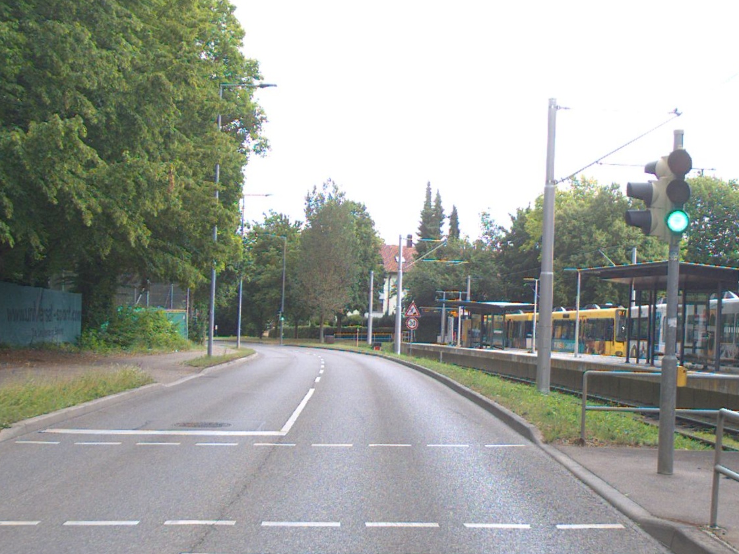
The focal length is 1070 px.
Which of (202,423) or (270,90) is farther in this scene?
(270,90)

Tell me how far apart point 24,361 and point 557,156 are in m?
15.9

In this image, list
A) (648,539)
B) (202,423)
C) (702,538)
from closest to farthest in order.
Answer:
1. (702,538)
2. (648,539)
3. (202,423)

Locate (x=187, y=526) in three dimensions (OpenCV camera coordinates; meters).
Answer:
(-1.37, 1.80, 8.06)

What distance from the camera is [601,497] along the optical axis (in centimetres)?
955

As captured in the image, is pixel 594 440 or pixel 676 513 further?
pixel 594 440

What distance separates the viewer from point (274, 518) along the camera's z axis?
838 centimetres

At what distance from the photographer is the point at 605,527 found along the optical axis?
811 cm

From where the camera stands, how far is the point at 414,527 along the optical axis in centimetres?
813

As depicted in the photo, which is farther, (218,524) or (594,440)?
(594,440)

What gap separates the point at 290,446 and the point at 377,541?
582 cm

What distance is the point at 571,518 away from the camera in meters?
8.55

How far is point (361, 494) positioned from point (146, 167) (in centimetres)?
1331

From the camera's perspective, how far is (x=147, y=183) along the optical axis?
2256cm

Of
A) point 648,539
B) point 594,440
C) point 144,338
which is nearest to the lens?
point 648,539

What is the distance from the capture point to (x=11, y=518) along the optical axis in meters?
8.56

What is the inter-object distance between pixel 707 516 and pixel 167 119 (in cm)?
1759

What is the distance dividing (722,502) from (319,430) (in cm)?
726

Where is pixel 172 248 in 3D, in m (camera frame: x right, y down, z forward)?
(-5.92, -0.81, 32.59)

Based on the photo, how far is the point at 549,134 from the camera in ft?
84.2

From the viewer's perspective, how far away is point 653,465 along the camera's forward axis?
37.7 ft

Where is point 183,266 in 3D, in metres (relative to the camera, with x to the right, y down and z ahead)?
(-5.46, -0.28, 31.79)

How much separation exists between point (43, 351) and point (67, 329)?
390 centimetres
